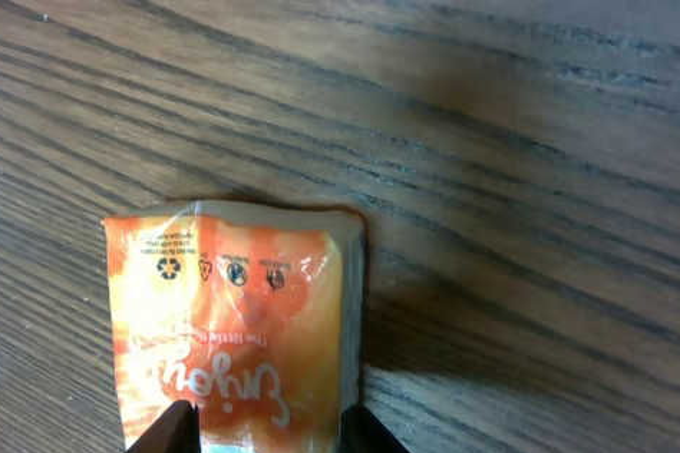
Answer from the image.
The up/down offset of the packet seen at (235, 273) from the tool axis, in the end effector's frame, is 30mm up.
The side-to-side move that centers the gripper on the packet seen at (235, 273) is 7mm left.
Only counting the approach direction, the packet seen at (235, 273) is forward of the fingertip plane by 9mm.
